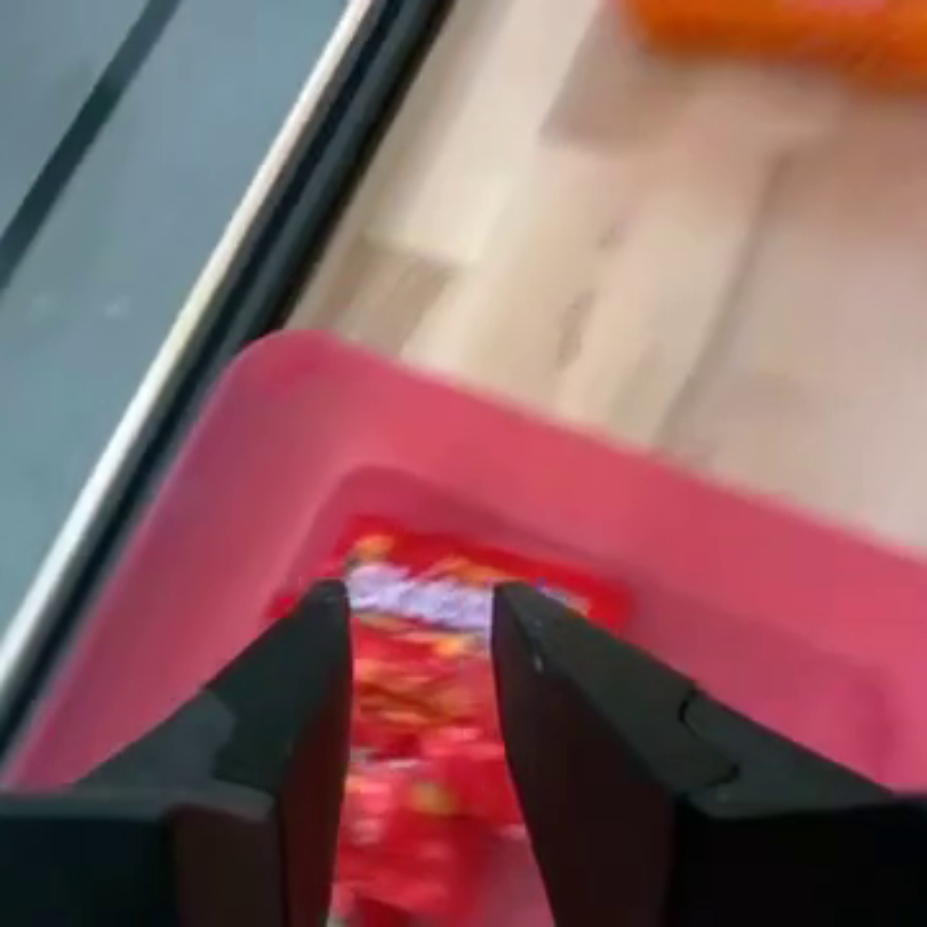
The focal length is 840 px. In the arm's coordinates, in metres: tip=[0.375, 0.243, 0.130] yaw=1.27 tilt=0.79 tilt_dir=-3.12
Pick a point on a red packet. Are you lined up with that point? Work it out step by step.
Red packet: at (423, 696)
Going straight down, the gripper lands at: (536, 718)
Error right in the picture ≈ -0.026 m
Error up in the picture ≈ 0.005 m
Picture right, in the arm's axes = (cos(yaw), sin(yaw)) = (cos(1.27), sin(1.27)) = (0.296, 0.955)
Picture up, in the arm's axes = (-sin(yaw), cos(yaw)) = (-0.955, 0.296)
Move = error right · picture right + error up · picture up = -0.026 · (0.296, 0.955) + 0.005 · (-0.955, 0.296) = (-0.012, -0.023) m
New position = tip + move = (0.375, 0.243) + (-0.012, -0.023) = (0.363, 0.220) m
Length of the move = √((-0.012)² + (-0.023)²) = 0.026 m
Lined up (within 0.02 m)? 0.026 ≥ 0.02, so no
